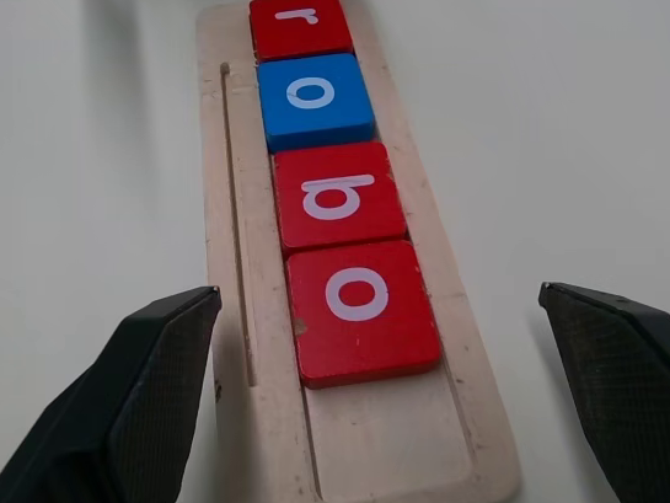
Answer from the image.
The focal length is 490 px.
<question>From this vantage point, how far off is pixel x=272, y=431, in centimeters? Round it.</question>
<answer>Approx. 10 centimeters.</answer>
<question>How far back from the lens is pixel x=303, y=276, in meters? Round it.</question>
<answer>Approx. 0.11 meters.</answer>
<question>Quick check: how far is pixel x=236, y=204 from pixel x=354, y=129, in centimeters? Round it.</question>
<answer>Approx. 4 centimeters.</answer>
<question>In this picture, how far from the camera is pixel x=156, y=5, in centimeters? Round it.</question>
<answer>Approx. 18 centimeters.</answer>
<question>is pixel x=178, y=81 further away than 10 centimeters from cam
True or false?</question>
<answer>True.</answer>
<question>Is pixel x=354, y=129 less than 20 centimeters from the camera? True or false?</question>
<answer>True.</answer>
